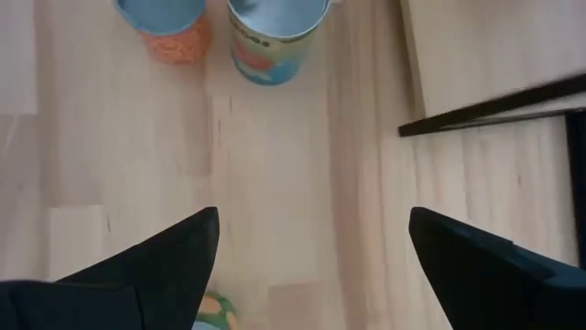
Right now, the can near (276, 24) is 134 millimetres from the gripper tips.
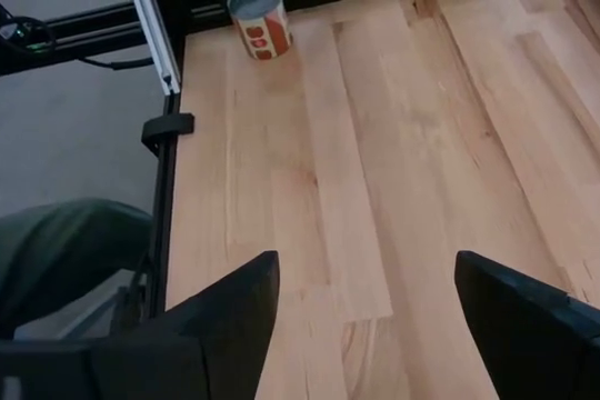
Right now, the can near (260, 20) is 385 millimetres from the gripper tips.
